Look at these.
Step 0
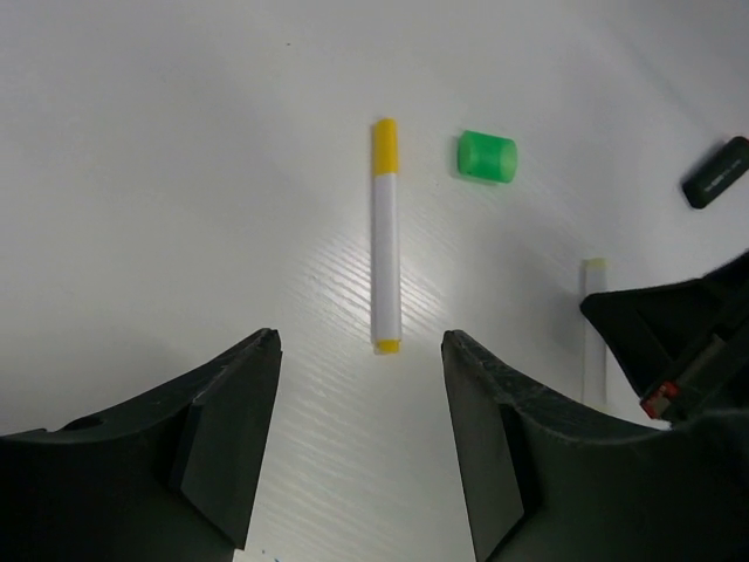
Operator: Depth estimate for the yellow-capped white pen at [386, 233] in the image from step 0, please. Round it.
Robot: Approximately 0.24m
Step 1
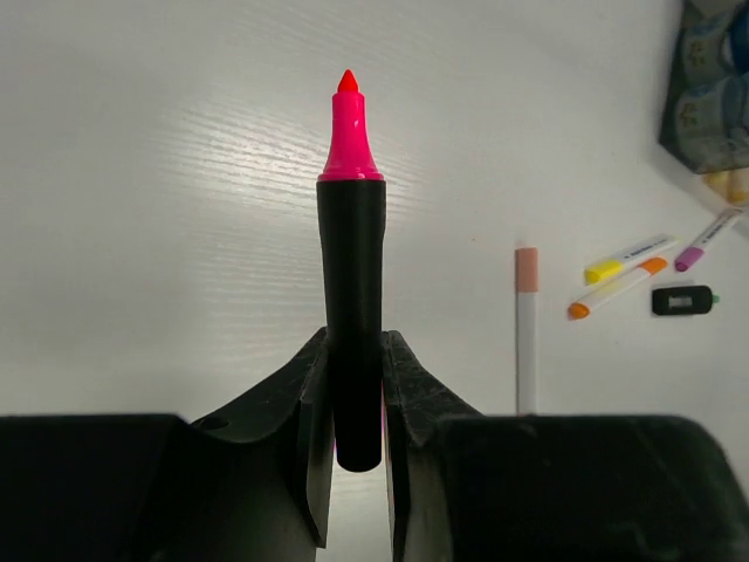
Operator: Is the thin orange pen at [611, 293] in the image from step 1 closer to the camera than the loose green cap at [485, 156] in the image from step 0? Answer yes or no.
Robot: No
